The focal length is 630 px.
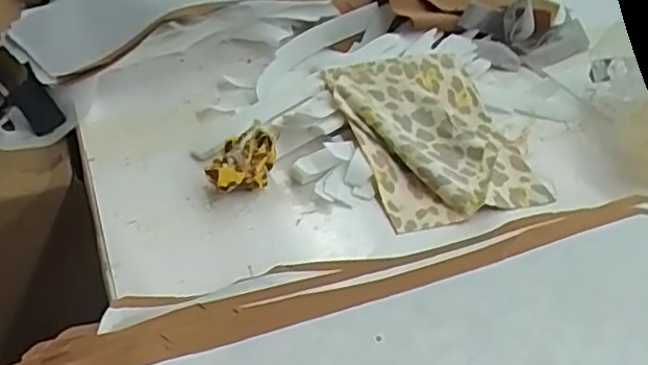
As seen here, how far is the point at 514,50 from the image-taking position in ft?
2.013

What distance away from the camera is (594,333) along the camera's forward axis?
0.325 m

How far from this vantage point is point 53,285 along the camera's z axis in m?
0.529

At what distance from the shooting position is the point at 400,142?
491mm

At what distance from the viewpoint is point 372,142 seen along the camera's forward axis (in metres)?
0.498

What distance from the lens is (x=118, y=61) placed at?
0.567 metres

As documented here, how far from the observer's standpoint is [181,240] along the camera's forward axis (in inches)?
17.25

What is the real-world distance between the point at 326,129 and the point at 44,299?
0.281 m

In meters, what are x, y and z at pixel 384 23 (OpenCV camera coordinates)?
(0.063, -0.164, 0.645)

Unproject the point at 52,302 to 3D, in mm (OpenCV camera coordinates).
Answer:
(-233, 103, 537)

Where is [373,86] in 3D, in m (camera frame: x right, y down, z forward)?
(0.043, -0.083, 0.539)

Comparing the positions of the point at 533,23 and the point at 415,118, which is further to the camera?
the point at 533,23

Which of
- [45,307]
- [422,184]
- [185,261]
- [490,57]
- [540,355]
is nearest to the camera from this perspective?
[540,355]

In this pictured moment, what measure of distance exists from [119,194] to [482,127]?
302 mm

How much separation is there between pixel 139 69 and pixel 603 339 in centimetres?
46.7

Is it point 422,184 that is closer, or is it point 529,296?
point 529,296

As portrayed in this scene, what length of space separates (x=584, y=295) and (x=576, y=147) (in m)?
0.217

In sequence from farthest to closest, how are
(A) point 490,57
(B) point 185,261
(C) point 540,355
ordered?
(A) point 490,57
(B) point 185,261
(C) point 540,355

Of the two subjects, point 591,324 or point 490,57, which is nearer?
point 591,324

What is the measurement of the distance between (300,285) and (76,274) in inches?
9.80

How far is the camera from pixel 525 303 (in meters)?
0.338

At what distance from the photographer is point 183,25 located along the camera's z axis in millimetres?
577

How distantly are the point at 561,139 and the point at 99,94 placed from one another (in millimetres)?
404
